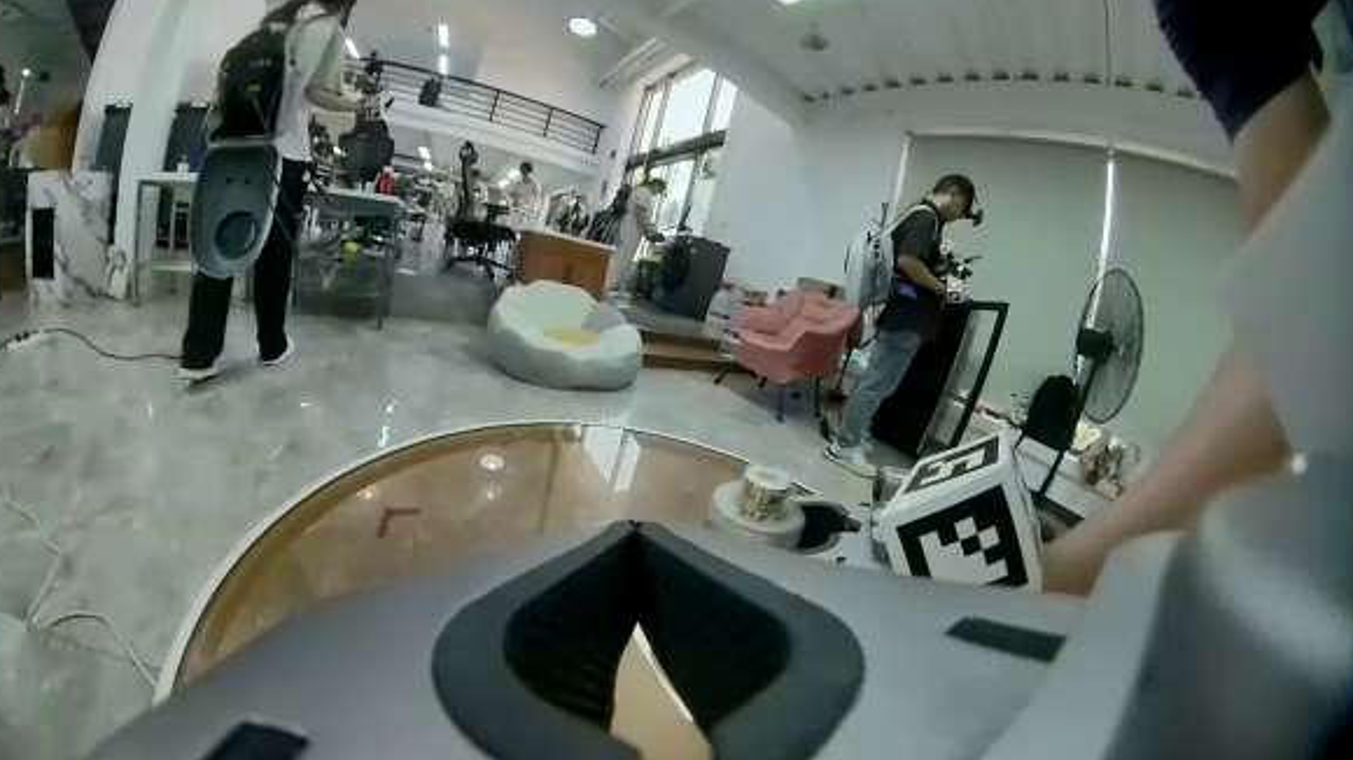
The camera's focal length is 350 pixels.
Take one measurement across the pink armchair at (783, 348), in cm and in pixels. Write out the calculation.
Actual span ≈ 69.8 cm
Edges: (740, 330), (834, 370)
Apparent span = √((834 - 740)² + (370 - 330)²) = 102 px
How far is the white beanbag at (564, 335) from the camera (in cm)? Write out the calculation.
Actual span ≈ 88.9 cm
Edges: (488, 335), (638, 335)
Apparent span = 638 - 488 = 150 px
Depth = focal length × actual span / apparent span = 350 × 88.9 / 150 = 207.4 cm
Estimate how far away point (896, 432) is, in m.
2.029
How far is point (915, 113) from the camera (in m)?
2.286
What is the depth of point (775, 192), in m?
3.626
